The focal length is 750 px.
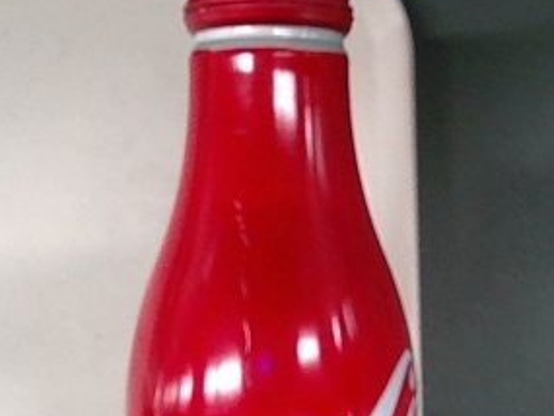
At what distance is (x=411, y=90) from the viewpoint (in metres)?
0.21

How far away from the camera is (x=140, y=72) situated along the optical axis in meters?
0.22

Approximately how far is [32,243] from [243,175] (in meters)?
0.13

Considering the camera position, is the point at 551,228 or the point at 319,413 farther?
the point at 551,228

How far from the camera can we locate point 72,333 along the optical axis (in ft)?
0.74

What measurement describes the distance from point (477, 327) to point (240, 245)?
4.79 inches

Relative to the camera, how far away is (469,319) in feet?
0.71

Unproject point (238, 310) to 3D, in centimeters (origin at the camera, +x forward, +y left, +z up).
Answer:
(11.6, 0.6, -1.6)

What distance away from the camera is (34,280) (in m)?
0.22

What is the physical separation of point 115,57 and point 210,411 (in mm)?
133

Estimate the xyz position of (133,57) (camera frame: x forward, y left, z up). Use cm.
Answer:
(21.8, 4.1, 4.3)

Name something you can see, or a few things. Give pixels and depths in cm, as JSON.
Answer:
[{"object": "coke bottle", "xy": [271, 360], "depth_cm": 11.4}]

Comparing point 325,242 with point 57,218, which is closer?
point 325,242

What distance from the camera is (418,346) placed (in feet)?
0.71

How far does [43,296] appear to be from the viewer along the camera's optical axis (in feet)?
0.74

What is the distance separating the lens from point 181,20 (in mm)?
216
